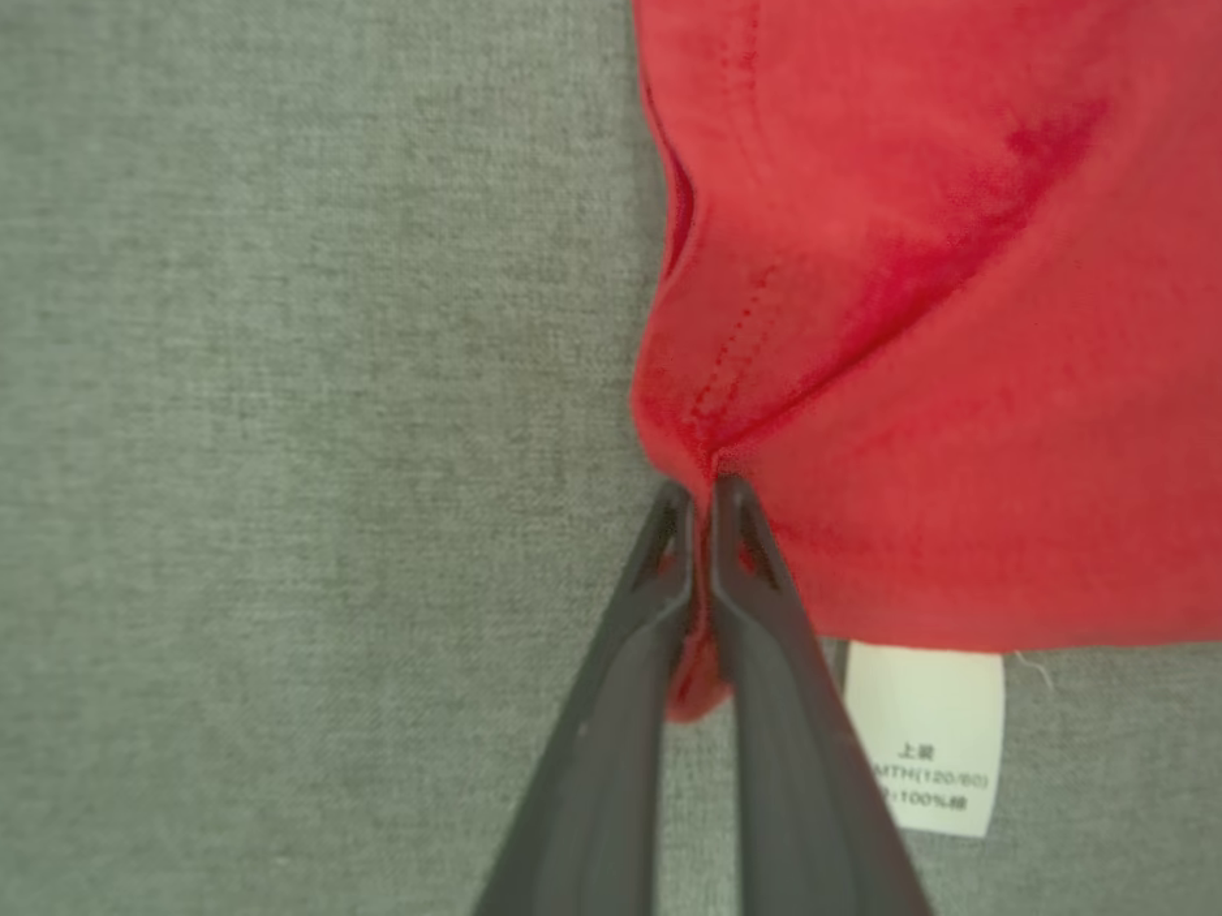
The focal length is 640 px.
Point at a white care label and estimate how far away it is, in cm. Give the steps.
Pixel: (925, 740)
Opposite edges: (913, 831), (928, 650)
Size in the image = √((928 − 913)² + (831 − 650)²) = 182 px
Real size ≈ 3.0 cm
Depth = focal length × real size / size in the image = 640 × 3.0 / 182 = 10.5 cm
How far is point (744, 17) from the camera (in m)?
0.09
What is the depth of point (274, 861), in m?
0.09
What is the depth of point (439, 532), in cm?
9.2
